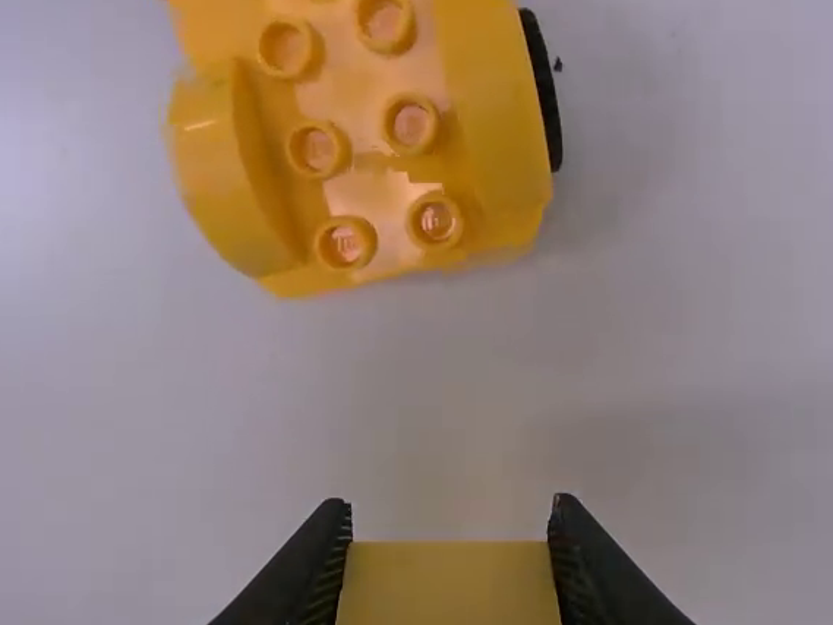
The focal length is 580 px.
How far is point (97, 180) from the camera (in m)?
0.118
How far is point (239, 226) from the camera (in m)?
0.088
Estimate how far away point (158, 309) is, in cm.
12.4
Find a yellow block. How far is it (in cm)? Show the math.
Location: (450, 605)
Edge pixels: (338, 602), (557, 602)
Size in pixels = 557 - 338 = 219 px
True size: about 3.2 cm
Depth = focal length * true size / size in pixels = 580 * 3.2 / 219 = 8.5 cm
